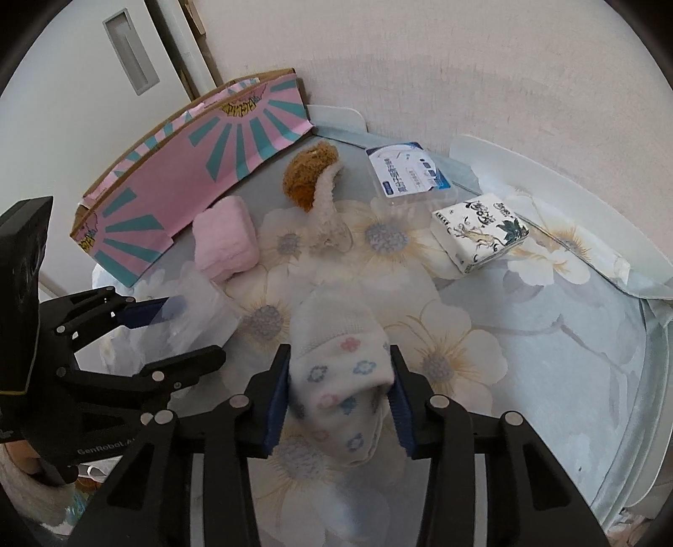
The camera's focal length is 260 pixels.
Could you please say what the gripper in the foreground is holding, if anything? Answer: It is holding a soft white cloth item with a small blue and pink flower pattern between its jaws.
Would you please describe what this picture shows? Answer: A black robotic gripper works over a surface covered with pale floral fabric, where a pink and teal box, a soft pink bundle, a fuzzy brown and cream item, a labelled clear package and a small white printed box are set out, while another black gripper at the left holds crumpled translucent material.
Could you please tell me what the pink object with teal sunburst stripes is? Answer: It is an open cardboard box.
Between the spot seen at 309,174 and the spot seen at 189,177, which is further from where the shot was taken? Answer: spot seen at 189,177
The rolled sock seen at 340,370 from the spot seen at 309,174, distance? Use cm. Answer: 14.1
